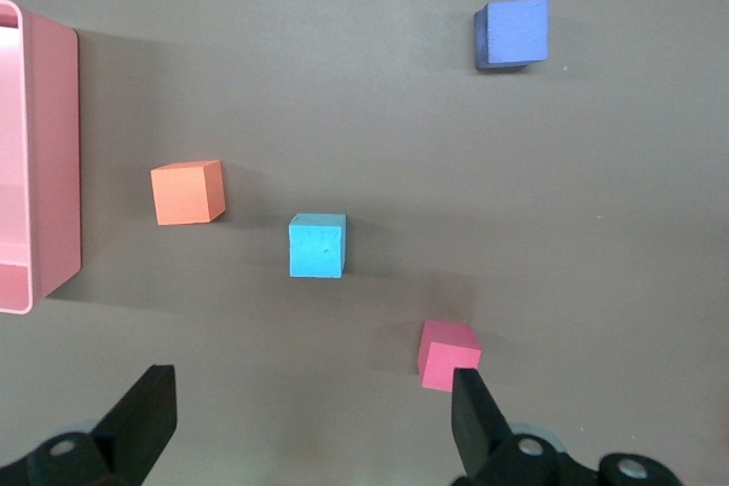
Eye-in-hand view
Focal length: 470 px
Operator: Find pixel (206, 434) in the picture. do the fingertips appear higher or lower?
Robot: higher
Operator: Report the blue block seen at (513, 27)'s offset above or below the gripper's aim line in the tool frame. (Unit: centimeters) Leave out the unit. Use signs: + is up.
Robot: 20.8
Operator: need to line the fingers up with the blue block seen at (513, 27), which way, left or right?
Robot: right
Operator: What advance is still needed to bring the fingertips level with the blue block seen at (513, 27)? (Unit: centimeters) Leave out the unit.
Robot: 31.8
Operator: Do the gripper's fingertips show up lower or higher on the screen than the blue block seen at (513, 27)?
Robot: lower
